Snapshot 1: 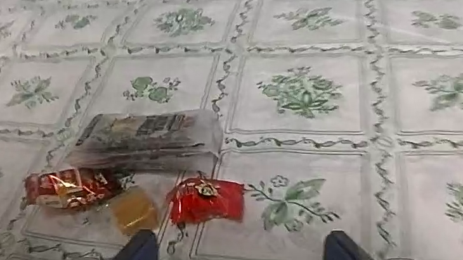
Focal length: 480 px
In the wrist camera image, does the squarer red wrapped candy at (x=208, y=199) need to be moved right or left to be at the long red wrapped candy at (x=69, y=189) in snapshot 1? left
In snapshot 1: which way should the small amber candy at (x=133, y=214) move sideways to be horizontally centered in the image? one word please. right
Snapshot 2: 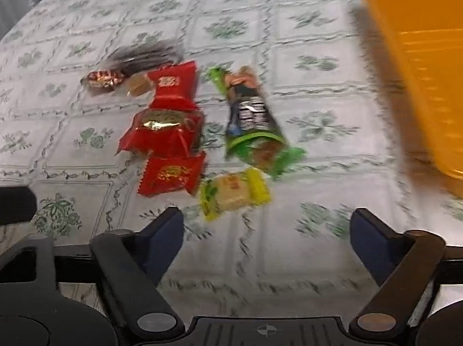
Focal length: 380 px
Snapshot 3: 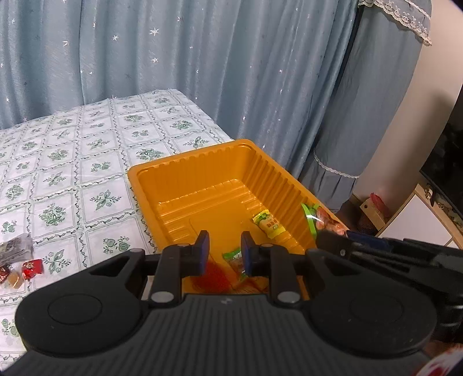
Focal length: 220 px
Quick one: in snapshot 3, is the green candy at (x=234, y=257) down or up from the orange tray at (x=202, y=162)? down
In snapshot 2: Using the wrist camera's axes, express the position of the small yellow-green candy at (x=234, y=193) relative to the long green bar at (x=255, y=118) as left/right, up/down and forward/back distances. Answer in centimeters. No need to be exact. 1 left, 5 down, 4 back
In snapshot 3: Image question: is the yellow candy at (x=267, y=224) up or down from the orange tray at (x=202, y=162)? down
